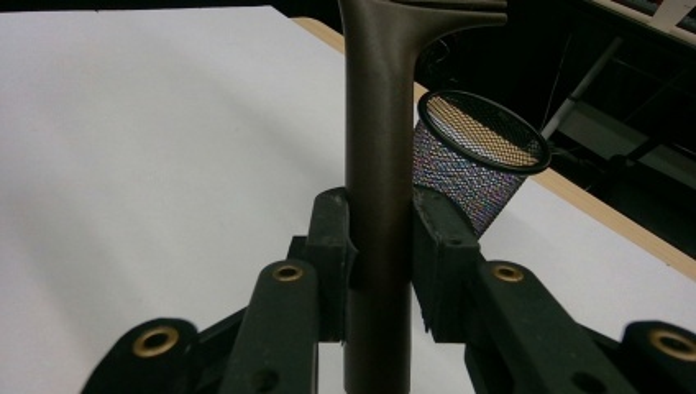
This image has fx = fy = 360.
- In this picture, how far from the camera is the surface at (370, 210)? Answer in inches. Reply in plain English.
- I'd say 3.1 inches.
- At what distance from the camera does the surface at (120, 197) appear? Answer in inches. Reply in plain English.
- Approximately 9.2 inches.
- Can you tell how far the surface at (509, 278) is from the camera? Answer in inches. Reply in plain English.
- Estimated at 2.4 inches.
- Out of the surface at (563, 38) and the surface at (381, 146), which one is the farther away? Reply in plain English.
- The surface at (563, 38), I'd say.
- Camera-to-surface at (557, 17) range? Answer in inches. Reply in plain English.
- That's 56.6 inches.
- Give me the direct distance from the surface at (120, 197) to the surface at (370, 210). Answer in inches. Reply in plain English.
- The distance is about 8.6 inches.
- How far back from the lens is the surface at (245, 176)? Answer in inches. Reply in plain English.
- Maybe 10.9 inches.
